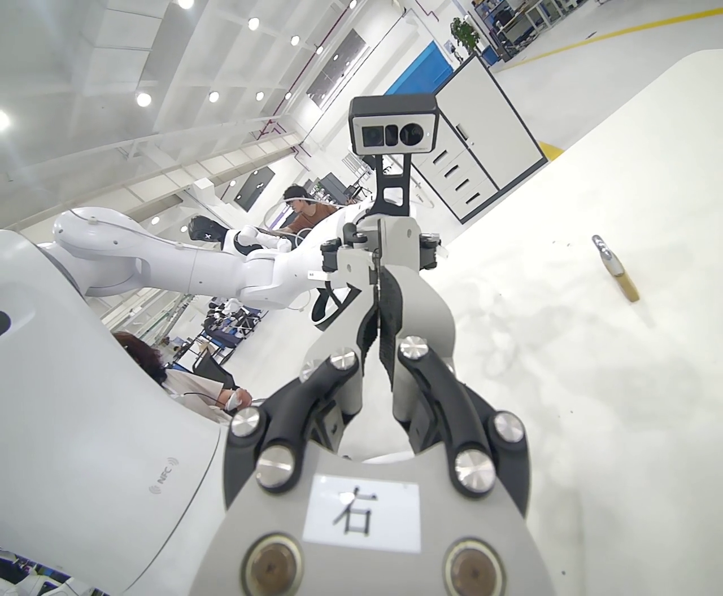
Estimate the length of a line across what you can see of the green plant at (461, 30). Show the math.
Physical span ≈ 60.3 cm
Endpoints: (452, 22), (476, 45)
Span in pixels = √((476 − 452)² + (45 − 22)²) = 33 px
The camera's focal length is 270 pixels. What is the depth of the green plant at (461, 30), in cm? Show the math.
Depth = focal length × physical span / span in pixels = 270 × 60.3 / 33 = 493.4 cm
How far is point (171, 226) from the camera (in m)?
4.947
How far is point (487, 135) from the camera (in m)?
1.748
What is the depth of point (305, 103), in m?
5.730
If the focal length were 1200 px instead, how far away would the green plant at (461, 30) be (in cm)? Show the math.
Depth = focal length × physical span / span in pixels = 1200 × 60.3 / 33 = 2192.7 cm
